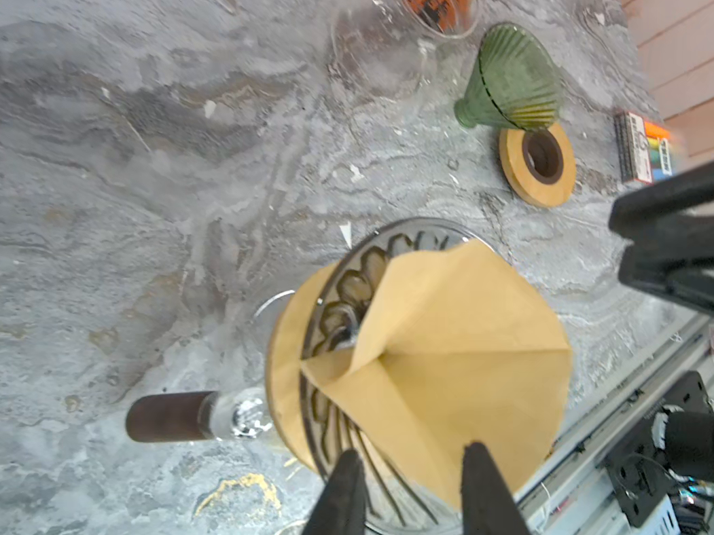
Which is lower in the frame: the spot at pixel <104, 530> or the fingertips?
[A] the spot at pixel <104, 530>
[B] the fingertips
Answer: A
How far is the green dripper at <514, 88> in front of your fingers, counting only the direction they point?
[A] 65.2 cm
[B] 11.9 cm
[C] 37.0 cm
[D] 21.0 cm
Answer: C
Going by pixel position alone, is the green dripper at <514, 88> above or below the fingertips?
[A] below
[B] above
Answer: B
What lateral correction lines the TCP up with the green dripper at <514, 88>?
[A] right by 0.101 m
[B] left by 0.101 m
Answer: A
